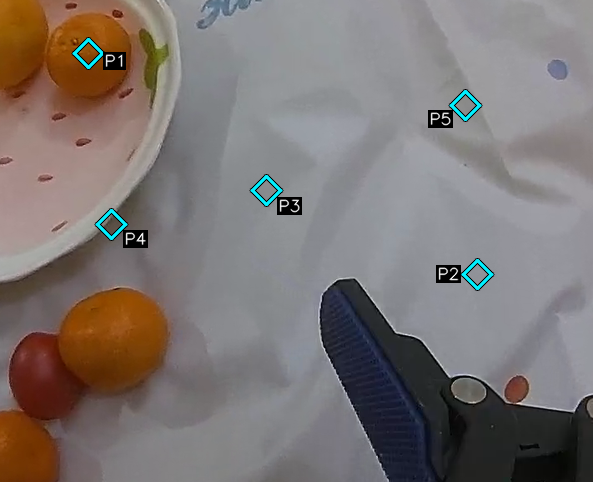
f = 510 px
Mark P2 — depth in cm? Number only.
19.4
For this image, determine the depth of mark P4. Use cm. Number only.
22.3
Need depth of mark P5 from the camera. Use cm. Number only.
21.3
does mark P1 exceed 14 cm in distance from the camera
Yes.
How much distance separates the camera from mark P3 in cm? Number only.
20.9
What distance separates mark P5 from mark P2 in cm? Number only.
7.2
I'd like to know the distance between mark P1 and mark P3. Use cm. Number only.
11.0
